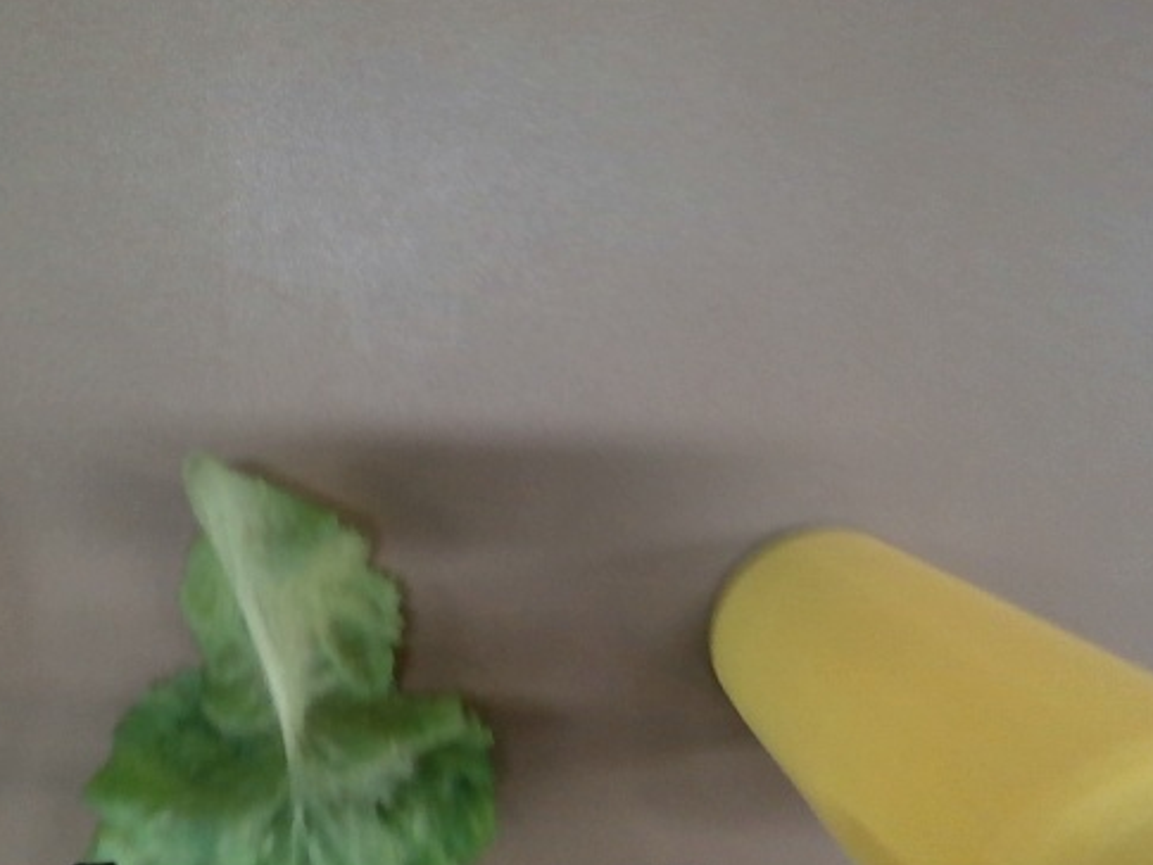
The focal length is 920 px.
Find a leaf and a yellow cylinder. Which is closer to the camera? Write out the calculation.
Leaf: at (295, 809), depth ≈ 25.9 cm
Yellow cylinder: at (1009, 778), depth ≈ 13.9 cm
Depths: 13.9 < 25.9
Closer to the camera: yellow cylinder
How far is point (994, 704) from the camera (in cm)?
15.3
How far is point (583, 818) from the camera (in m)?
0.282
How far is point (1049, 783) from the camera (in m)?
0.132
